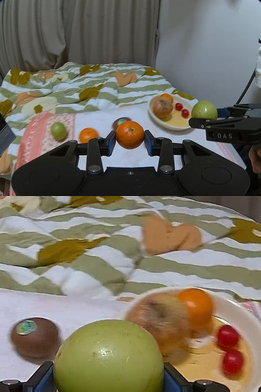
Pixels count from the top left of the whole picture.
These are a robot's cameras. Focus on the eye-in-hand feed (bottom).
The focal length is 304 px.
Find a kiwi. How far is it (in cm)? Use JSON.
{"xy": [35, 337], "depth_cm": 34.0}
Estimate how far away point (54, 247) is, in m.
0.878
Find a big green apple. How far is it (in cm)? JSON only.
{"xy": [109, 376], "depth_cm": 11.4}
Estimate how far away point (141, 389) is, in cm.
11.4
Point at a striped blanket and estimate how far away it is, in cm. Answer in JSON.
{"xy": [85, 250], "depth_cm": 85.2}
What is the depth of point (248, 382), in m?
0.322
